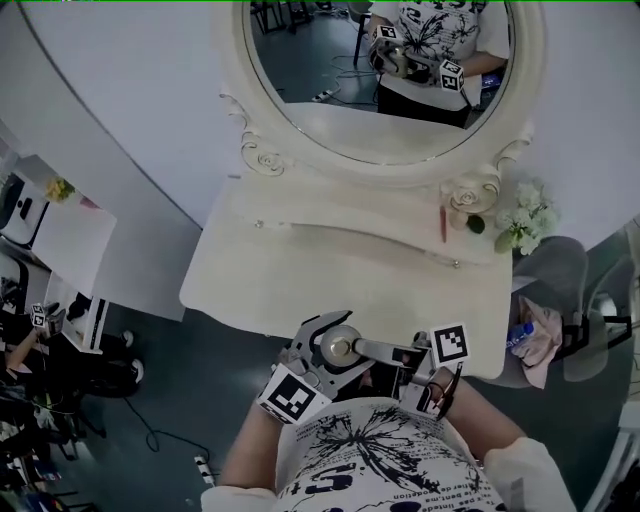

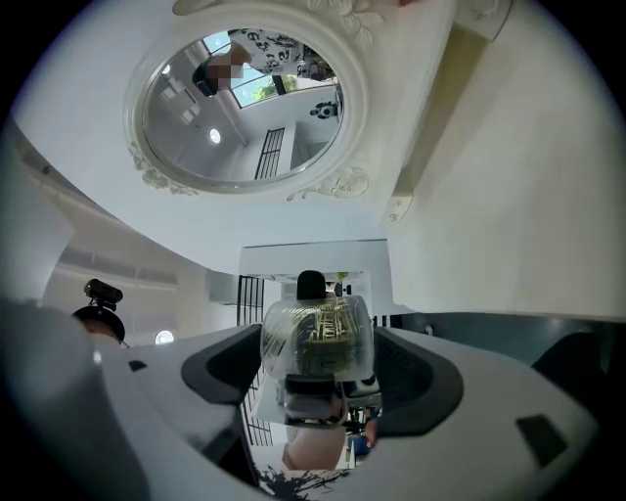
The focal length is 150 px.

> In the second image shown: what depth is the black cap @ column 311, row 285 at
Around 0.132 m
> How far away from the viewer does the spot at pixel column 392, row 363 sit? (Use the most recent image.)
Around 0.072 m
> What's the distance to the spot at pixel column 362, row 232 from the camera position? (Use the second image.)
Around 1.006 m
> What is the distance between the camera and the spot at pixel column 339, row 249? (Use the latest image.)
Around 1.199 m
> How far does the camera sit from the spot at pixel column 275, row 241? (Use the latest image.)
Around 1.183 m
